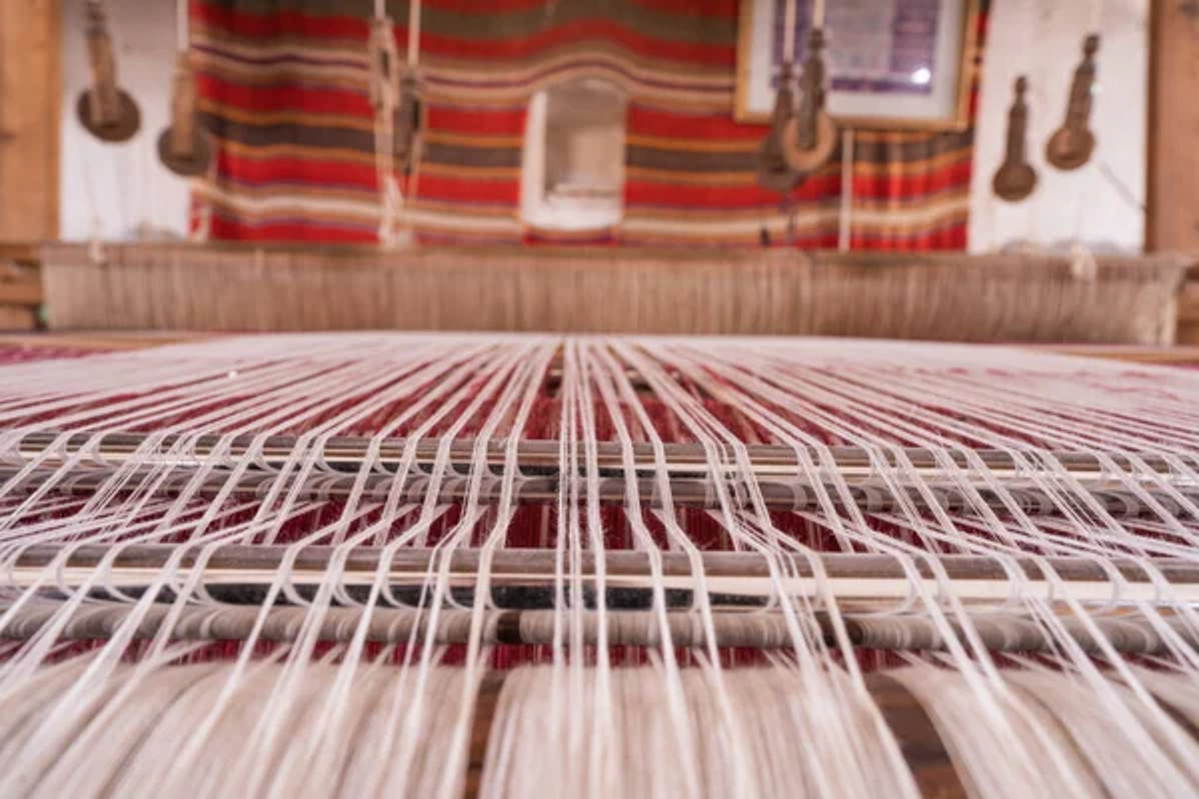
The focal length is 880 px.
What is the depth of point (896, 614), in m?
0.477
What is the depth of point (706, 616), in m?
0.457
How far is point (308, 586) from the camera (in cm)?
46.6
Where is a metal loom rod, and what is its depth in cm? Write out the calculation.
Position in the image: (608, 456)
Edge pixels: (24, 448), (1184, 480)
Size in pixels = sqrt((1184 - 24)^2 + (480 - 448)^2) = 1160 px
Actual size: about 75.0 cm
Depth = focal length * actual size / size in pixels = 880 * 75.0 / 1160 = 56.9 cm
